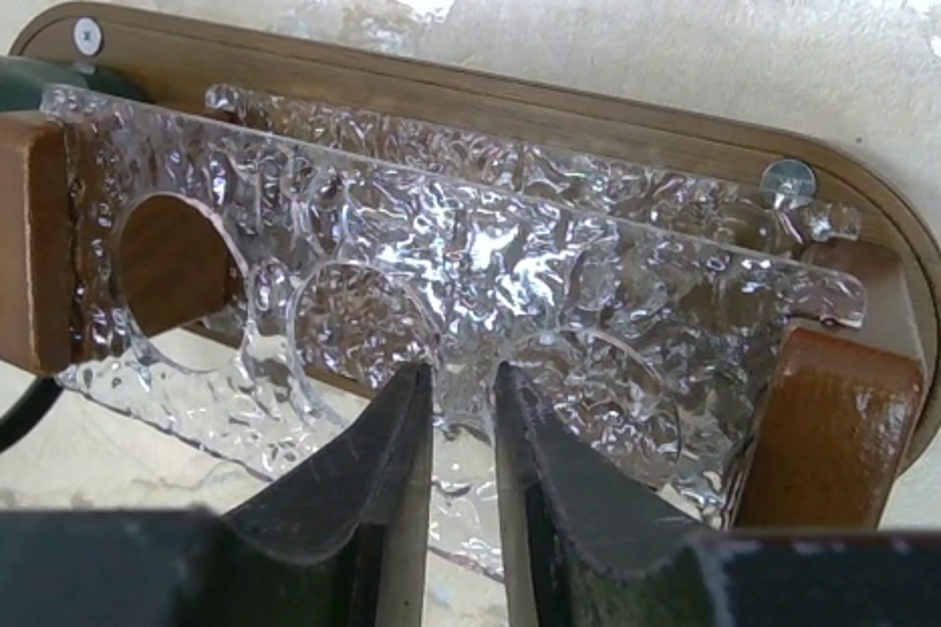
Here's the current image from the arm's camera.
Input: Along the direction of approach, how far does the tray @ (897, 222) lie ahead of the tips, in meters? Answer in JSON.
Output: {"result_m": 0.038}
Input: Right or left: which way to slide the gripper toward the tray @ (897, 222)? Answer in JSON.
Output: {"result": "right"}
